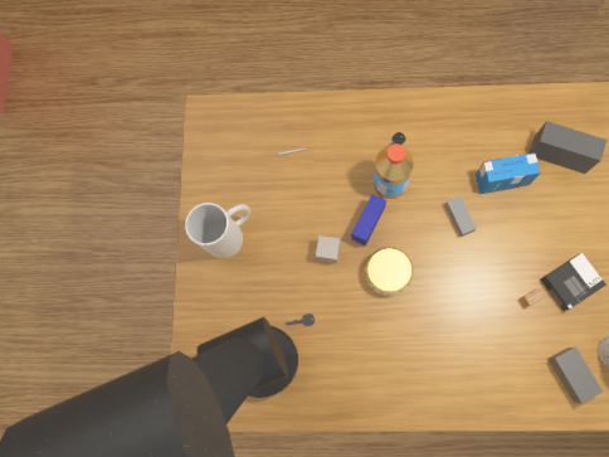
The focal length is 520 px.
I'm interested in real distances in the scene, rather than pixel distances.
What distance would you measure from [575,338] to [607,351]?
0.185 feet

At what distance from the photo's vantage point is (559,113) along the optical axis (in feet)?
3.25

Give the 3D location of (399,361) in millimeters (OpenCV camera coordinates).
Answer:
(170, 238, 904)

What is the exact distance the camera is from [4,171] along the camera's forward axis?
2103 millimetres

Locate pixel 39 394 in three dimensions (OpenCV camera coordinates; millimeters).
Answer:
(-936, 590, 1867)

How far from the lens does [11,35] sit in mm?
2260

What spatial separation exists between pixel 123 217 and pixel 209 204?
4.028ft

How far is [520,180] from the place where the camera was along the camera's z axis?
3.014 feet

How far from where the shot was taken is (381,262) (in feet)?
3.01

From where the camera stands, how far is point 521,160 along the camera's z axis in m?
0.90

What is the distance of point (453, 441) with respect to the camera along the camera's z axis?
168.5 centimetres

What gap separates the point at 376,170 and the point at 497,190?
0.25 m

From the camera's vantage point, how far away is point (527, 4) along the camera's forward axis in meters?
2.07

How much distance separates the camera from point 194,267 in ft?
3.23

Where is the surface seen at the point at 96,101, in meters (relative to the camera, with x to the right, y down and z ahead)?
(-0.831, -0.507, 2.143)

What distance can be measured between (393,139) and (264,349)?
504 millimetres
